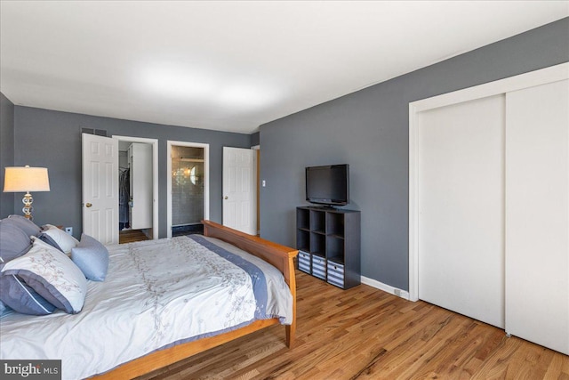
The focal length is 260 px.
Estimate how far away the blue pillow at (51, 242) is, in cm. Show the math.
Edge pixels: (38, 235), (62, 249)
Actual size ≈ 20.8 cm
Size in pixels = √((62 − 38)² + (249 − 235)²) = 28 px
Depth = focal length × actual size / size in pixels = 260 × 20.8 / 28 = 193.1 cm
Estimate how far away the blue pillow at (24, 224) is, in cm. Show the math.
Edge pixels: (8, 216), (40, 234)
Actual size ≈ 28.2 cm
Size in pixels = √((40 − 8)² + (234 − 216)²) = 37 px
Depth = focal length × actual size / size in pixels = 260 × 28.2 / 37 = 198.2 cm
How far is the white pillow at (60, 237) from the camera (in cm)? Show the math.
Edge pixels: (43, 225), (73, 248)
Actual size ≈ 29.9 cm
Size in pixels = √((73 − 43)² + (248 − 225)²) = 38 px
Depth = focal length × actual size / size in pixels = 260 × 29.9 / 38 = 204.6 cm
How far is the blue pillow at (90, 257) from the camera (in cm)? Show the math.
Edge pixels: (90, 235), (90, 280)
Actual size ≈ 30.2 cm
Size in pixels = 280 − 235 = 45 px
Depth = focal length × actual size / size in pixels = 260 × 30.2 / 45 = 174.5 cm
